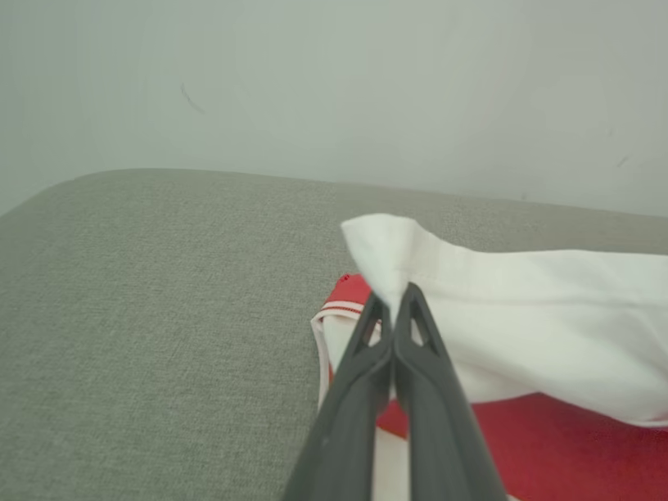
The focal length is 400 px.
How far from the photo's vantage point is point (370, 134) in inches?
20.05

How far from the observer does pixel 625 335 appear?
0.109 m

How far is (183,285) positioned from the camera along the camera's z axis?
0.809 ft

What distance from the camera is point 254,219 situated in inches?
12.20

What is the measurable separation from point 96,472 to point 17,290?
0.145 meters

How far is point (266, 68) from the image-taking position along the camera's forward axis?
0.487 meters

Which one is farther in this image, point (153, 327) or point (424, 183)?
point (424, 183)

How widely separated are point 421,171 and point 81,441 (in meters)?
0.456

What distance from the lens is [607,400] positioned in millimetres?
113

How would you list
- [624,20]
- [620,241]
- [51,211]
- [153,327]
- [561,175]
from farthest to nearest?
[561,175], [624,20], [51,211], [620,241], [153,327]

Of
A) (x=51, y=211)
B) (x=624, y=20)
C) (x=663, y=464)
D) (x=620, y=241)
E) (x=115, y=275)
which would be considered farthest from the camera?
(x=624, y=20)

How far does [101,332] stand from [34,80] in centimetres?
48.7

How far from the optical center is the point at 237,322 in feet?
0.720

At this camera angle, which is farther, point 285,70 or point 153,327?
point 285,70

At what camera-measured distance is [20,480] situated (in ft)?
0.525

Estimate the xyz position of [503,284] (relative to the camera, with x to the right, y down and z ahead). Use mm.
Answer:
(51, 10, 114)

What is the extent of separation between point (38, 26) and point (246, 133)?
267mm

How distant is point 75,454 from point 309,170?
43.2 cm

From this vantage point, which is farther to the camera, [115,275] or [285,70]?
[285,70]

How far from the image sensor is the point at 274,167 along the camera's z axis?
55.4 centimetres

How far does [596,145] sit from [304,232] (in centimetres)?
41.7

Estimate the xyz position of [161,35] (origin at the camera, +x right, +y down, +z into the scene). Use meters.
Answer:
(-0.200, -0.251, 0.487)

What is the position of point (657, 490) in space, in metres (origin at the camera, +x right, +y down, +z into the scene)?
(0.125, 0.094, 0.135)
